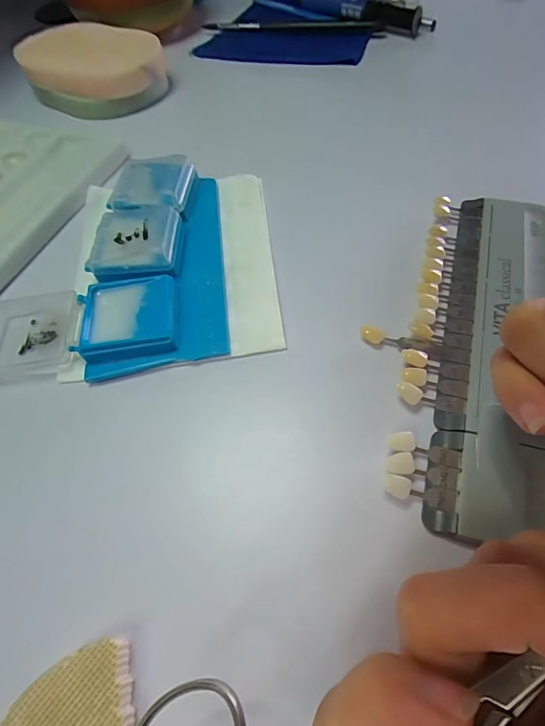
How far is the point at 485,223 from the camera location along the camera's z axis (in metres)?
0.210

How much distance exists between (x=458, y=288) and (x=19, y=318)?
0.223m

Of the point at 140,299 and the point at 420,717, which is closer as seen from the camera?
the point at 420,717

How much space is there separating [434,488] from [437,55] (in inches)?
24.15

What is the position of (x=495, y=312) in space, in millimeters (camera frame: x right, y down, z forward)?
(106, -23, 175)

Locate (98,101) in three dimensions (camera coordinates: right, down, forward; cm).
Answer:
(-12.6, -19.4, 31.0)

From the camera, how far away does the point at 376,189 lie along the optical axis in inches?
29.54

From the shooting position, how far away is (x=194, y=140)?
46.0 centimetres

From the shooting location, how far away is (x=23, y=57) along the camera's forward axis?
1.039 ft

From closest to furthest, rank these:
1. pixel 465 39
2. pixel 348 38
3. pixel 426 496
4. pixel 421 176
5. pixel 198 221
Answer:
pixel 426 496 → pixel 198 221 → pixel 348 38 → pixel 465 39 → pixel 421 176

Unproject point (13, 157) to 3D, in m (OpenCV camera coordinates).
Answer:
(-0.166, -0.133, 0.276)

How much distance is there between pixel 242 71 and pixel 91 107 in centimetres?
13.7

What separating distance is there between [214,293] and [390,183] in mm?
675

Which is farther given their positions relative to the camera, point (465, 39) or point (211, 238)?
point (465, 39)

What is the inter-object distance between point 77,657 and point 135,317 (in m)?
0.130

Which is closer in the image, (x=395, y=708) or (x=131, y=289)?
(x=395, y=708)

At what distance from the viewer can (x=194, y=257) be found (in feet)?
0.709

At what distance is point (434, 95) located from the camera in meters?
0.587

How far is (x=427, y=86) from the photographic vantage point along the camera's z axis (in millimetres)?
564

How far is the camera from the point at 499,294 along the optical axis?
181mm

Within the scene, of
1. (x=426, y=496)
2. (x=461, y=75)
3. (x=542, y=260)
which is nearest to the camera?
(x=426, y=496)

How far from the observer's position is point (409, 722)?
0.071m
